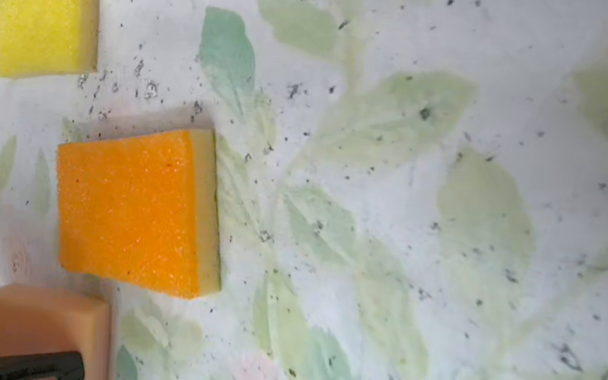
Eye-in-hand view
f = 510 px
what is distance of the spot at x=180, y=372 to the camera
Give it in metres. 0.254 metres
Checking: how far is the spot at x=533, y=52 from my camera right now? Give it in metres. 0.161 metres
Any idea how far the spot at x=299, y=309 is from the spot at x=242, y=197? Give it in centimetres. 4.9 centimetres
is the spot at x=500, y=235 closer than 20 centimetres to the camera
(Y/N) Y
